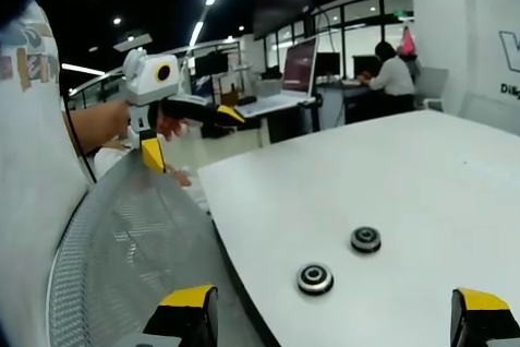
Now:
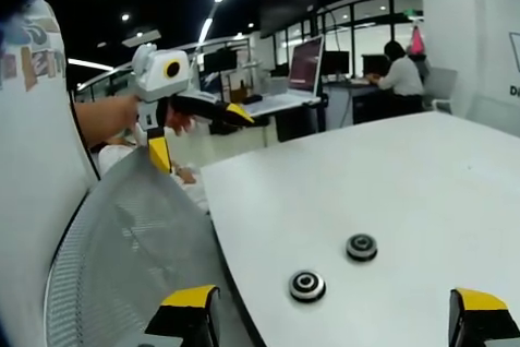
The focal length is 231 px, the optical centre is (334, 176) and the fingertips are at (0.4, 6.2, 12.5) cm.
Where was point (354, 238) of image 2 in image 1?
[358, 231]
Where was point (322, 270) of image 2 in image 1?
[328, 262]
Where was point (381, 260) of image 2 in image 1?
[384, 252]
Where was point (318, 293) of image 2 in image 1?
[326, 286]
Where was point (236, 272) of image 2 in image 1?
[240, 268]
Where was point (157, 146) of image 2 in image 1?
[151, 148]
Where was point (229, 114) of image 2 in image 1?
[221, 115]
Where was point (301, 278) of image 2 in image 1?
[309, 271]
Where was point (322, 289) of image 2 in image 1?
[329, 282]
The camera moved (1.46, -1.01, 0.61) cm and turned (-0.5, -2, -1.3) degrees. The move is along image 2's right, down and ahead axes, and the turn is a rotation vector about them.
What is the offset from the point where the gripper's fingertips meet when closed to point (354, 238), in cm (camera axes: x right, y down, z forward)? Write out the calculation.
Match in image 1: (358, 231)
Lens distortion: too large to triangulate
Depth by eye: about 31.5 cm
Right of the camera: about 2.9 cm
Down from the camera: about 8.7 cm
Offset = (right, down, depth) - fingertips = (2.9, 8.7, 31.5) - (0.4, 6.2, 12.5) = (2.5, 2.5, 19.0) cm
Would the fingertips close on that exact spot? no
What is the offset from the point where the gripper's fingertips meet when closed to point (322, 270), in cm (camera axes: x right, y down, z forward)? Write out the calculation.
Match in image 1: (328, 262)
Lens distortion: small
With the camera's turn undone = (328, 262) rotated by (0.5, 2, 1.3) degrees = (334, 260)
Parallax in x = 334 - 322 = 12 px
Pixels from centre = 334 - 334 = 0 px
Depth = (focal length * move right - pixels from centre * move ahead) / parallax = (231 * 1.46 - 0 * 0.61) / 12 = (337.26 - 0) / 12 = 337.26 / 12 = 28.1 cm
Right of the camera: about -1.6 cm
Down from the camera: about 12.1 cm
Offset = (right, down, depth) - fingertips = (-1.6, 12.1, 28.1) - (0.4, 6.2, 12.5) = (-2.0, 5.9, 15.6) cm
Would the fingertips close on that exact spot? no
